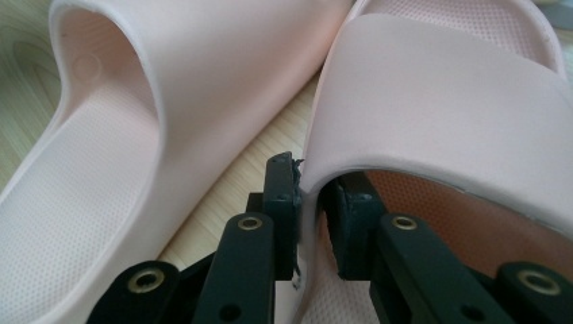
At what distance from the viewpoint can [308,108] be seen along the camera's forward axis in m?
0.165

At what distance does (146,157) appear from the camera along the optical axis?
0.484ft

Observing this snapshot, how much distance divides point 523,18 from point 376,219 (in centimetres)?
13.2

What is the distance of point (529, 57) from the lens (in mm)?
138

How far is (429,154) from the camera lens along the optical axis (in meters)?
0.072

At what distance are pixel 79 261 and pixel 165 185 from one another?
0.174 feet

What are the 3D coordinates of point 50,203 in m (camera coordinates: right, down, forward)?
(-0.118, 0.021, 0.146)

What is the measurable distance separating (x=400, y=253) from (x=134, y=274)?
5.4cm

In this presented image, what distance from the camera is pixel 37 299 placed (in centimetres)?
13.1

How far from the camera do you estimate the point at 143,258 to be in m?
0.144

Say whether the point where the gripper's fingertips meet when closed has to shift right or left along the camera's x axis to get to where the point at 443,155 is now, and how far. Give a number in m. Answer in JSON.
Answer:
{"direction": "right", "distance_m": 0.030}

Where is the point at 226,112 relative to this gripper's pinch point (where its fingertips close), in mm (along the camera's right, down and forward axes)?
(-36, -29, 23)

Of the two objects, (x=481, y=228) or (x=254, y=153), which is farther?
(x=254, y=153)

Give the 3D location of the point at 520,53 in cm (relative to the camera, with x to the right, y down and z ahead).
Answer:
(11.3, -5.2, 14.0)

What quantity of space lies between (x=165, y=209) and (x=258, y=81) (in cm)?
7.6

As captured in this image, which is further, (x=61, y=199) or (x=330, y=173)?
(x=61, y=199)

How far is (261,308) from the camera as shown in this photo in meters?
0.048

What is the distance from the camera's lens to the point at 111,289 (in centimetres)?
5.4

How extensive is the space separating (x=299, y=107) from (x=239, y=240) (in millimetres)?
113

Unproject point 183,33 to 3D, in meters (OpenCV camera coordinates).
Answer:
(-0.038, -0.047, 0.108)

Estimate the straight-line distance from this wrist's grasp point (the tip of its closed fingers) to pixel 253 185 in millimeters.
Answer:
50

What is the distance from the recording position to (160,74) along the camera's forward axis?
0.336 ft

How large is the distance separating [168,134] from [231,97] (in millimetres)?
33

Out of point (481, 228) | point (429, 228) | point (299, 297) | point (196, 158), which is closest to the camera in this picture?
point (429, 228)

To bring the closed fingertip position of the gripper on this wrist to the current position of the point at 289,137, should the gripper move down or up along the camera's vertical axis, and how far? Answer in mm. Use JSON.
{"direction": "up", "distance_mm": 20}

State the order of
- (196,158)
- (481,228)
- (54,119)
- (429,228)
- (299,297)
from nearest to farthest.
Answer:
1. (429,228)
2. (299,297)
3. (481,228)
4. (196,158)
5. (54,119)

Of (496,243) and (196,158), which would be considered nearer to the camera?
(496,243)
